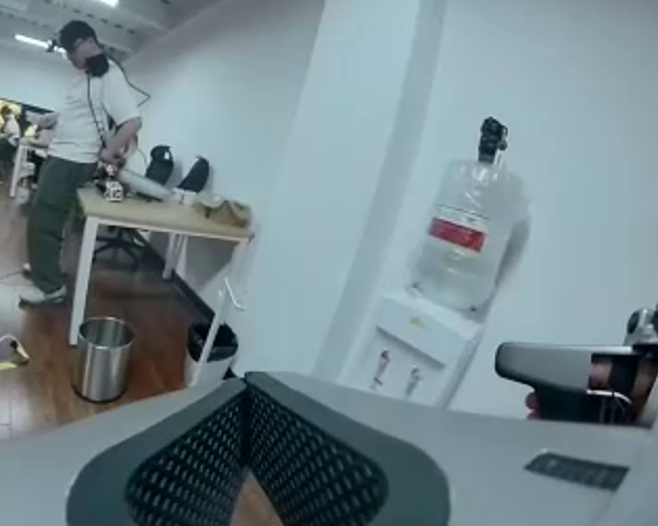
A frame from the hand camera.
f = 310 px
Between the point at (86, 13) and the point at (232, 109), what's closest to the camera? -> Pretty sure it's the point at (232, 109).
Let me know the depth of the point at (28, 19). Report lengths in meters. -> Maybe 2.57m.
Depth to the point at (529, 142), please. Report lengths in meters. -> I'd say 1.05m.
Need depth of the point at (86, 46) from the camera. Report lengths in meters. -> Its depth is about 1.09m.
